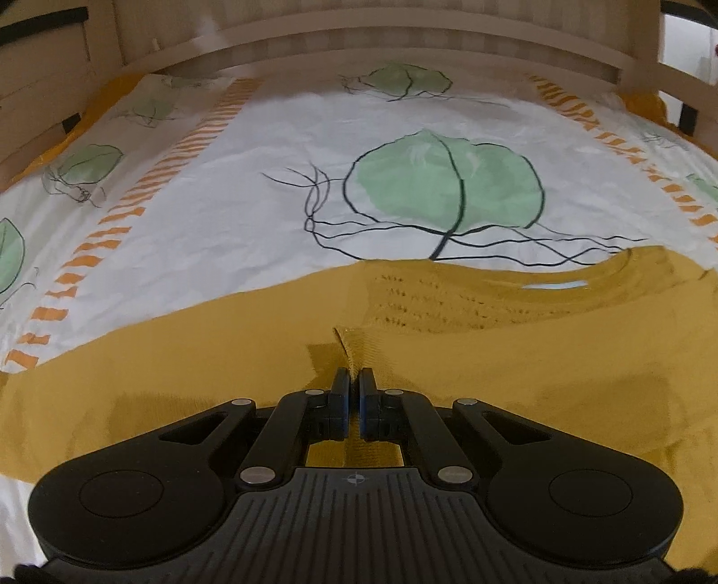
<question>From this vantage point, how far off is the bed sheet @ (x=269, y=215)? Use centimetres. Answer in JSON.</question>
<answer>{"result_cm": 32.6}</answer>
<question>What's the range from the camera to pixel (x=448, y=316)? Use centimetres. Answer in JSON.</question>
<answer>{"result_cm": 20.7}</answer>
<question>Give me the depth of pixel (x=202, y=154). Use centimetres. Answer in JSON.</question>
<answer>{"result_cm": 47.3}</answer>
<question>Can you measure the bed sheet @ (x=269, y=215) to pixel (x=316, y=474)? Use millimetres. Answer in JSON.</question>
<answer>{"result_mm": 302}</answer>
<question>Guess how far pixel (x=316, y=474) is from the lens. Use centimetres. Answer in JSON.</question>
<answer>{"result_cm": 6.2}</answer>
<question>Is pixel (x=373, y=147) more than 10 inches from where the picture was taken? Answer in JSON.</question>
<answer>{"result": true}</answer>
